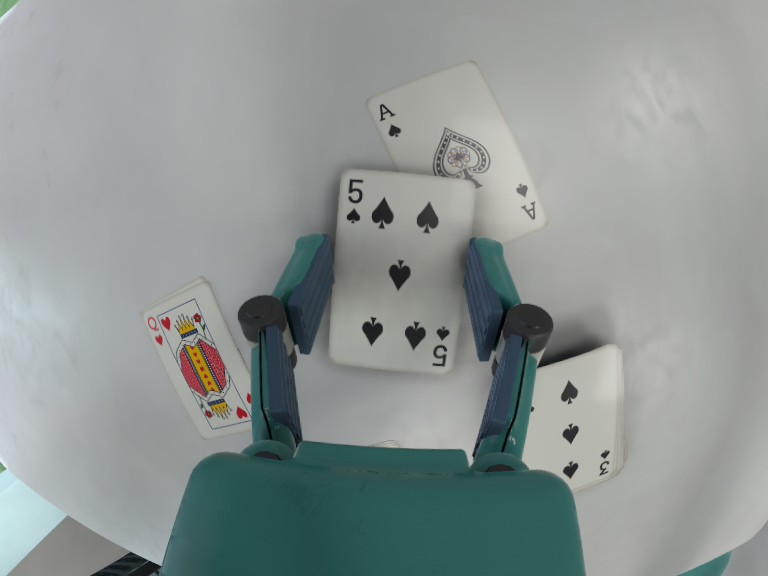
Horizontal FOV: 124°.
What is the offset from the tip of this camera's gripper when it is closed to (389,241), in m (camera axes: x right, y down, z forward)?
(-0.003, -0.016, 0.014)

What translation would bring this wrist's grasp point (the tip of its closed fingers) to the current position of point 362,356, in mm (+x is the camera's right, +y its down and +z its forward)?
(-15, 36, 24)

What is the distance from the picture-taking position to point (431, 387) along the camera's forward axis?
0.172m

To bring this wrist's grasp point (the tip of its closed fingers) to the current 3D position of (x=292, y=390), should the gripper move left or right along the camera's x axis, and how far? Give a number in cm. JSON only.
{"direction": "left", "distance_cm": 3.2}

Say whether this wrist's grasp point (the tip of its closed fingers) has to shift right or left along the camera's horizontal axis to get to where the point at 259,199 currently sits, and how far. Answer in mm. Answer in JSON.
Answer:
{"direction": "left", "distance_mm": 66}

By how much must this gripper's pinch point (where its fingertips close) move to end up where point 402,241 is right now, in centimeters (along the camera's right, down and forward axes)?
(0.3, -1.6, 1.3)

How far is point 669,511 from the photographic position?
18.3 centimetres

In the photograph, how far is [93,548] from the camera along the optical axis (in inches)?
30.37

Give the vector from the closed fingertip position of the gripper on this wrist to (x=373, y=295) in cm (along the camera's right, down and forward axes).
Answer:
(-1.0, 0.8, 1.9)

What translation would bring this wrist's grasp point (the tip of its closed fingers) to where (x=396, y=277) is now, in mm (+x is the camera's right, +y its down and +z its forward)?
(0, 0, 16)

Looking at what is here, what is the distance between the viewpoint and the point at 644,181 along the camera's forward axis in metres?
0.144

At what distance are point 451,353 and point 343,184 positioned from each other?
0.293 ft

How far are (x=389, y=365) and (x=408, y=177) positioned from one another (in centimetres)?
8.4

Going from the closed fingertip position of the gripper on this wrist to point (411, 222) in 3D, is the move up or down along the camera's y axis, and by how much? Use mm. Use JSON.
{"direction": "up", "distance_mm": 24}

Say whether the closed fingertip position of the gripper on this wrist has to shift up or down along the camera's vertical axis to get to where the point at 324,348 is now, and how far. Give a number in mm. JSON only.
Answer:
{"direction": "down", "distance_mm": 34}

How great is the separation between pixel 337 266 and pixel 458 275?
0.173ft

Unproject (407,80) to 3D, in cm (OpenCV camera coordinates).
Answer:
(1.1, -9.7, 14.5)

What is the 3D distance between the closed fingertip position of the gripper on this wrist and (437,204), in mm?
37

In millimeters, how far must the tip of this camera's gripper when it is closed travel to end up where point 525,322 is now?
55

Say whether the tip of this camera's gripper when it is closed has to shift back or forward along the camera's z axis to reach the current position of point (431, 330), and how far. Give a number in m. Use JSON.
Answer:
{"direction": "forward", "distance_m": 0.020}
